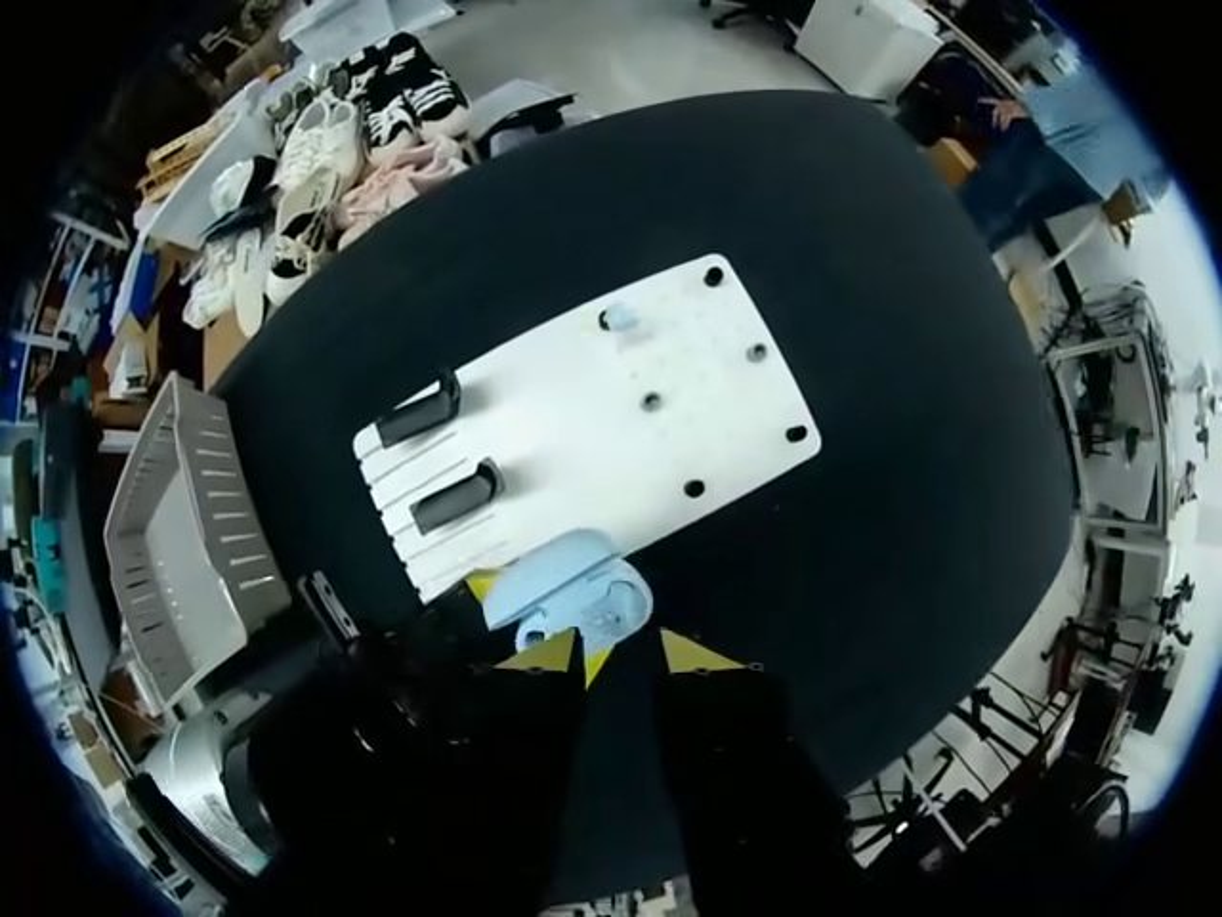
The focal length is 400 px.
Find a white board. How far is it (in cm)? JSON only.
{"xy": [587, 457], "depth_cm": 25.1}
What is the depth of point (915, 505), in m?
0.268
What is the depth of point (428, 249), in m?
0.251
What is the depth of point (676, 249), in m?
0.256
